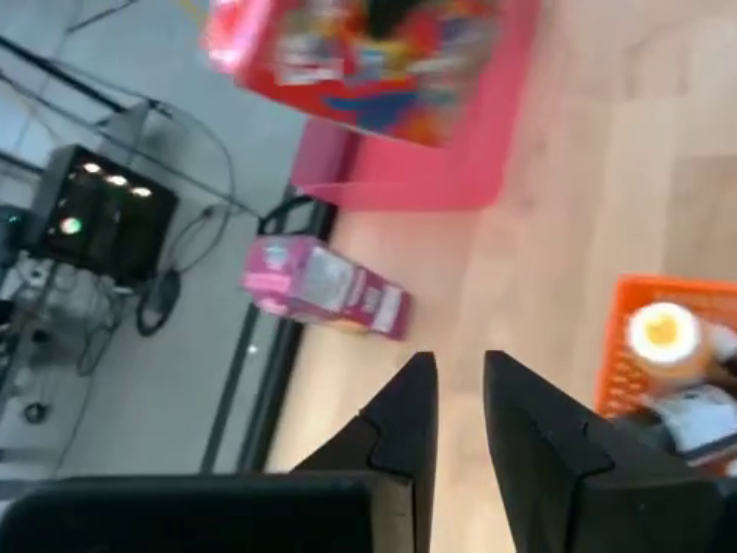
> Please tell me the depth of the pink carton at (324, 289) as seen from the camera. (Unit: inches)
13.3
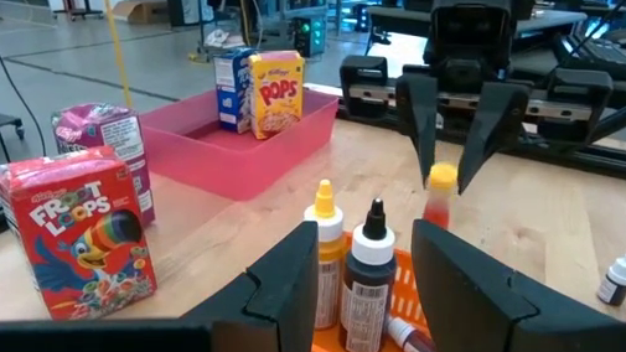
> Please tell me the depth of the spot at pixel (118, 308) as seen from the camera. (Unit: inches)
12.7
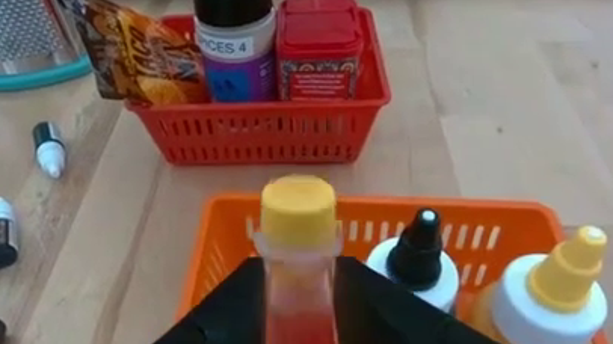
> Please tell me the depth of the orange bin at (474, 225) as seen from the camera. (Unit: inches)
8.9
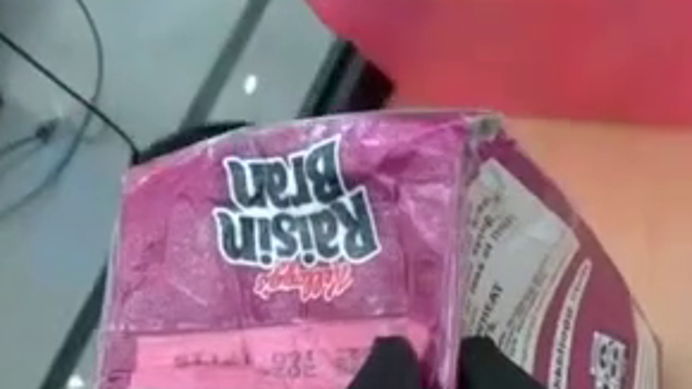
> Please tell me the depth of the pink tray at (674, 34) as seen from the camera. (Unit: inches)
7.3
